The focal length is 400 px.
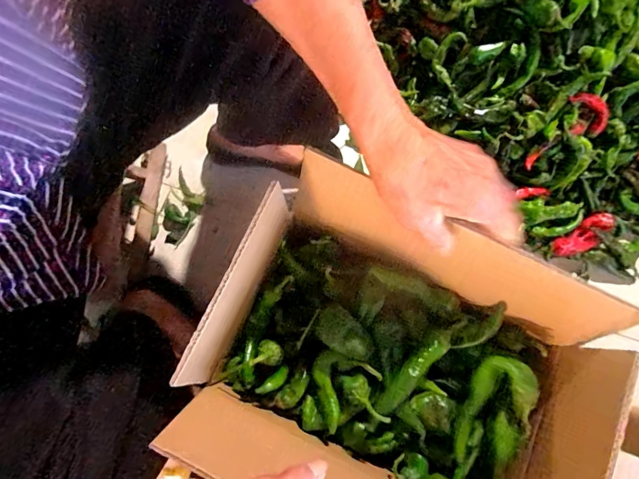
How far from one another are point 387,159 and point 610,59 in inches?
20.28

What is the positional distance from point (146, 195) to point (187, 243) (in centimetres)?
10.6

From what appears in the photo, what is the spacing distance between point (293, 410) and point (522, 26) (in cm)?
63.0

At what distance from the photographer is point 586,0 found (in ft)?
1.830

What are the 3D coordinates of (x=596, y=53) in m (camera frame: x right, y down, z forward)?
(0.404, -0.271, 0.568)

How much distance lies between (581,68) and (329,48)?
528mm

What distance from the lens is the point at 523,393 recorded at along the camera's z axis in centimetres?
32.1

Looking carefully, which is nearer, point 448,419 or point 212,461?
point 212,461

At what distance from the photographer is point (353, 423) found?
1.225 feet

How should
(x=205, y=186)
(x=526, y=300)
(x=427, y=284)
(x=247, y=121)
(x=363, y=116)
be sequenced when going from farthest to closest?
(x=205, y=186) → (x=247, y=121) → (x=427, y=284) → (x=526, y=300) → (x=363, y=116)

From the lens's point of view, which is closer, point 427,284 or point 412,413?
point 412,413

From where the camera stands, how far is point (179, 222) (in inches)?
26.71

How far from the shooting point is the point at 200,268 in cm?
67.5

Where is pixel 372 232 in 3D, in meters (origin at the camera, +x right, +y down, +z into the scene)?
(0.048, -0.007, 0.362)

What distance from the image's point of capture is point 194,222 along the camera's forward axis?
69.2 centimetres

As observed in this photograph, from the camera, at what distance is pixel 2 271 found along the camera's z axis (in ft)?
1.146

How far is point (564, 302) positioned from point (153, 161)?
2.138ft

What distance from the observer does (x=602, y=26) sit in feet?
1.877

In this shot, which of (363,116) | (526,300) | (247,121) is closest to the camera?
(363,116)

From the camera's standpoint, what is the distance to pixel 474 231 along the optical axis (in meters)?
0.304

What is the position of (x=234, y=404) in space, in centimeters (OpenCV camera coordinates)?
(-7.5, 14.6, 35.2)

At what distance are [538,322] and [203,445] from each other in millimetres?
301

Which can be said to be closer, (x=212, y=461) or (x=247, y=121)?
(x=212, y=461)
